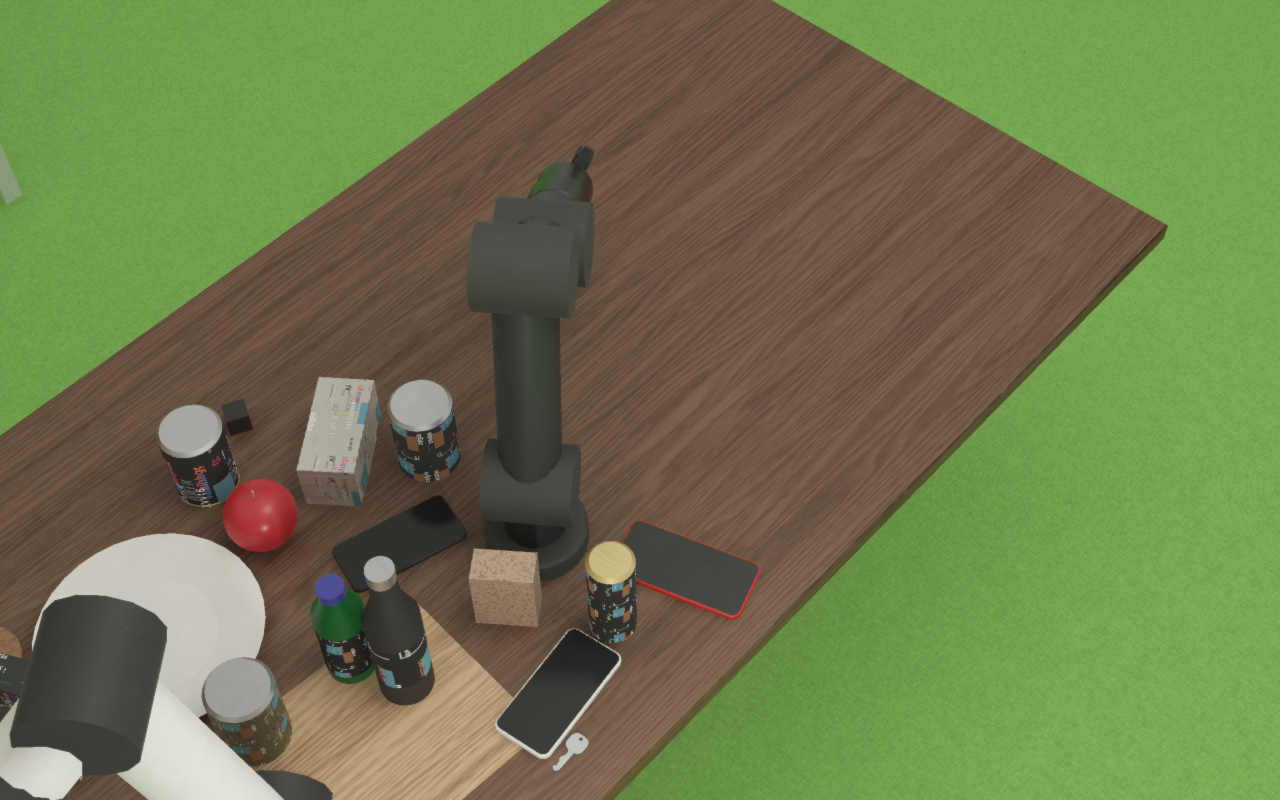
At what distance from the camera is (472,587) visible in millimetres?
1811

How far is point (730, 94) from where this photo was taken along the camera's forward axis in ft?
7.818

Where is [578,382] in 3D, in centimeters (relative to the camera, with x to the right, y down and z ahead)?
(-7.6, -2.2, 207.5)

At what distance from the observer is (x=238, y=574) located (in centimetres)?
189.7

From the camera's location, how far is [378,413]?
202.8 centimetres

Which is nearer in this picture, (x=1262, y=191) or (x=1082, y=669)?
(x=1082, y=669)

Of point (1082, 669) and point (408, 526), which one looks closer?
point (408, 526)

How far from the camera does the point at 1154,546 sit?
2.937 metres

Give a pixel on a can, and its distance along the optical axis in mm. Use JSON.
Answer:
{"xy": [611, 591], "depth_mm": 1763}

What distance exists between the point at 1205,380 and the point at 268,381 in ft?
6.098

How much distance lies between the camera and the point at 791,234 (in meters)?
2.221

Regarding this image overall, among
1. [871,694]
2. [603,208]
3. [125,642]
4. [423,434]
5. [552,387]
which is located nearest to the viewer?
[125,642]

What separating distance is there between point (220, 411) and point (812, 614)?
3.910 ft

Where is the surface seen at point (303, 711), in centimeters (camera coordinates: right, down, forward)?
(-36.1, 33.4, 180.9)

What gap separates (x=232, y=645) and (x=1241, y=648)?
1.750 m

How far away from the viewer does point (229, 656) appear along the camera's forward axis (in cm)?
183.8

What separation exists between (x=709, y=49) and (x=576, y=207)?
76.2cm

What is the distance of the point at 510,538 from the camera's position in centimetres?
189.8
